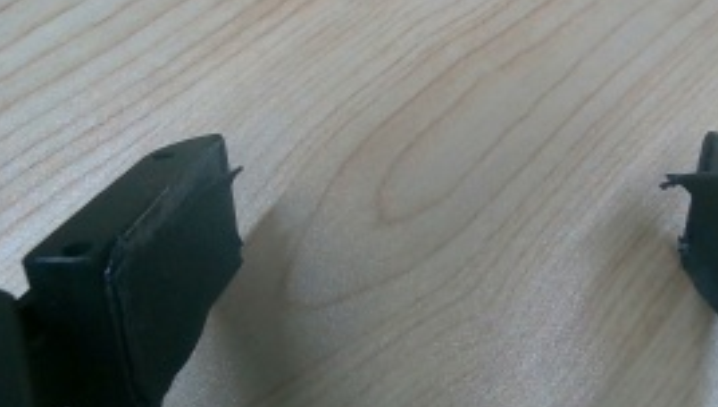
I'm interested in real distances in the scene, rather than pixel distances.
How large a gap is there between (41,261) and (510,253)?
7.1 centimetres

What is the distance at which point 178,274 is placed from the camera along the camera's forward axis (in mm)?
78

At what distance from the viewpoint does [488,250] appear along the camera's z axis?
102 mm

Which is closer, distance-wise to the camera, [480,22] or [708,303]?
[708,303]

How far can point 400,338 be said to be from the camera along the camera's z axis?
0.10 metres

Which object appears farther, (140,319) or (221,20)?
(221,20)

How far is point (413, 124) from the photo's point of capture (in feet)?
0.37

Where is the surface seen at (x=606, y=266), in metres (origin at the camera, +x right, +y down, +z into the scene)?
(0.044, 0.011, 0.099)

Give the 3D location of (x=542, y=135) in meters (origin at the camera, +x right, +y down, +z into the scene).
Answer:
(0.036, -0.013, 0.109)

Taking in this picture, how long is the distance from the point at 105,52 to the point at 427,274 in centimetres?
8.1

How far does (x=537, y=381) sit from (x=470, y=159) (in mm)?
41

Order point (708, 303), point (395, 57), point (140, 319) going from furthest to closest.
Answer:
point (395, 57) → point (708, 303) → point (140, 319)

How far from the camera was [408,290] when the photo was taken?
101 millimetres

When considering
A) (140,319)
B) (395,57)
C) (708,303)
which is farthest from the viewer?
(395,57)

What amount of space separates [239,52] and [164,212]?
0.187ft

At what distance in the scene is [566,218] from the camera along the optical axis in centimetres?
10.3

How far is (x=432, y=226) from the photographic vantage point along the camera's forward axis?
10.5cm

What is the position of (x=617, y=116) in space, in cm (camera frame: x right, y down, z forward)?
(5.1, -1.7, 10.9)

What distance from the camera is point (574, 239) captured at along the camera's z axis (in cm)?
10.1

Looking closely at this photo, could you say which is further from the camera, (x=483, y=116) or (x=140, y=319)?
(x=483, y=116)

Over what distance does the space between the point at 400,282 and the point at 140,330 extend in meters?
0.04

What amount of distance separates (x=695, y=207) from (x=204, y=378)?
83mm

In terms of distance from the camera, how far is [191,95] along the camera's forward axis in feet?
0.39
